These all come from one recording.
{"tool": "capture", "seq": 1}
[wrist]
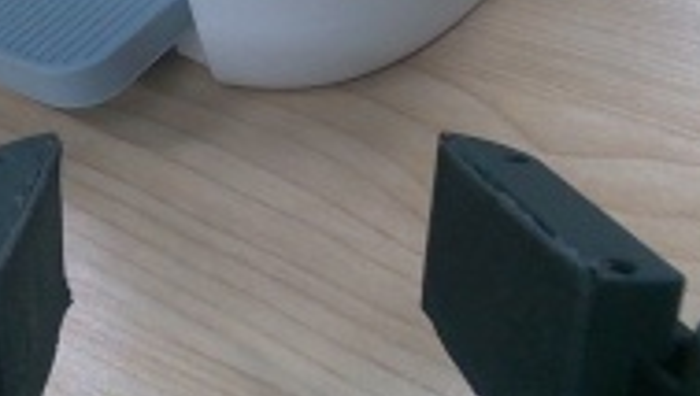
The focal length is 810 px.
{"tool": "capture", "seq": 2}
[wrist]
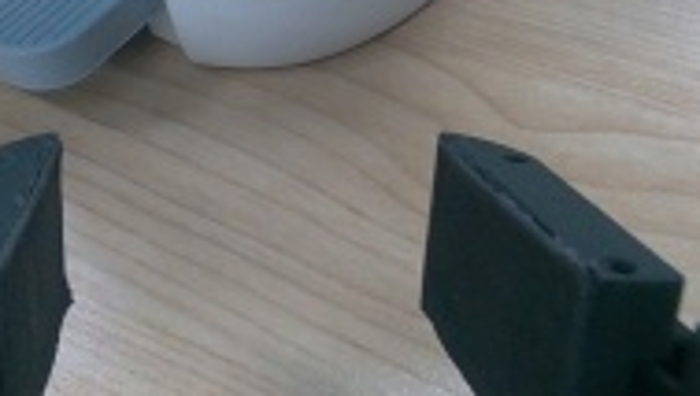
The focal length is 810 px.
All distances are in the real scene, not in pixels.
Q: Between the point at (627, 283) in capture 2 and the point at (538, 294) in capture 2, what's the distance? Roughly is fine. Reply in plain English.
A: 10 millimetres or so.
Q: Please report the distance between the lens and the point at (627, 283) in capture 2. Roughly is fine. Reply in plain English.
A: Close to 77 millimetres.
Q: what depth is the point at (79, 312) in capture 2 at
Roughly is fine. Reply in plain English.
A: 150 millimetres from the camera.
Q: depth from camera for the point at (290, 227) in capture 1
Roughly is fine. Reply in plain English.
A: About 166 millimetres.
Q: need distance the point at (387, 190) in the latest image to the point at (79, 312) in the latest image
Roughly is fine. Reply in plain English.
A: roughly 65 millimetres
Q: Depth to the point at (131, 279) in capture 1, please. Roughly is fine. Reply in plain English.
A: About 159 millimetres.
